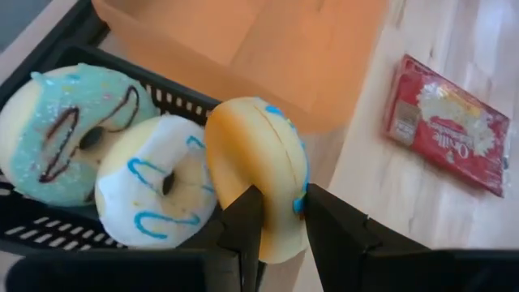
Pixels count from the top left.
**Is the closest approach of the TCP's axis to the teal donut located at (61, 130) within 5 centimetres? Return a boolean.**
False

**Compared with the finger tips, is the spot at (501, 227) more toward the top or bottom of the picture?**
The spot at (501, 227) is nearer the bottom of the picture than the finger tips.

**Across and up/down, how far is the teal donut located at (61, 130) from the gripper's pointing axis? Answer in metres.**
Go 0.105 metres to the left and 0.021 metres up.

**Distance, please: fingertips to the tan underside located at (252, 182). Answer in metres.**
Approximately 0.015 metres.

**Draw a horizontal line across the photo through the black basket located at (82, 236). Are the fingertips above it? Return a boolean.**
True.

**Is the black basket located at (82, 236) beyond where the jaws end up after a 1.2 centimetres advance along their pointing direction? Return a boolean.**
True

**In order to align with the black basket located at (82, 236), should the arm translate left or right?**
Left, judging by the image.

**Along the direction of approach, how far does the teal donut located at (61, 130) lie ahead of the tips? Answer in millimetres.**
That'd be 22 millimetres.

